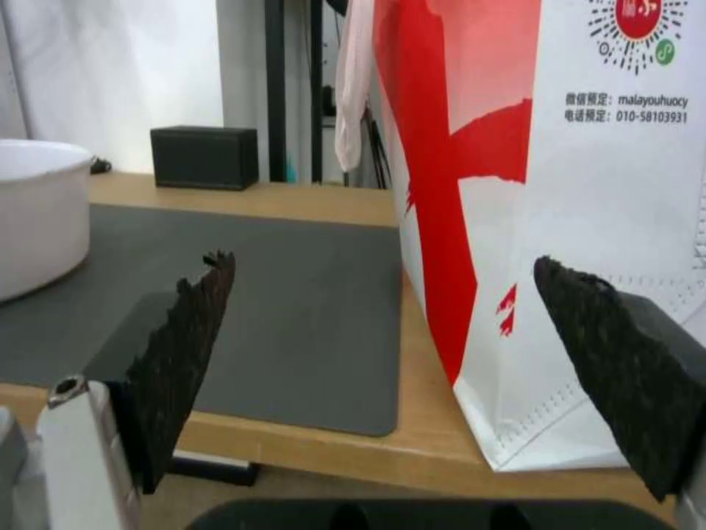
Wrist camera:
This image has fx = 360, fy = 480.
Does the bag located at 588,184 sit beyond the 8cm mark from the camera? yes
Pick the nearer of the spot at 256,333 and the spot at 637,105. the spot at 637,105
Quick one: depth of the spot at 526,393? 23.0cm
